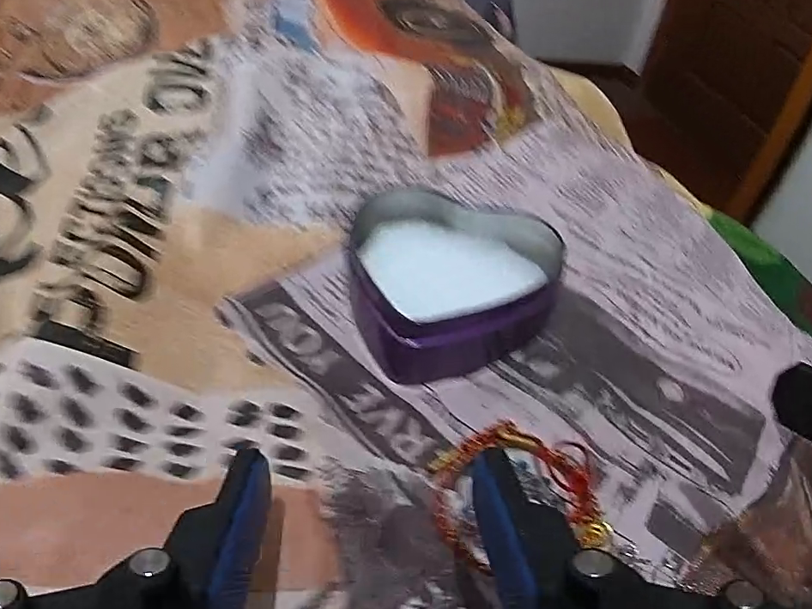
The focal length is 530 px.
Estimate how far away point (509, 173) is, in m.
0.325
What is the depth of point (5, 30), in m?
0.385
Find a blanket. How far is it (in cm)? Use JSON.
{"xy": [87, 289], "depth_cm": 17.8}
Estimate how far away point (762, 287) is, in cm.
28.2
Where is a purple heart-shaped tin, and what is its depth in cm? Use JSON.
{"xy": [412, 351], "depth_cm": 20.2}
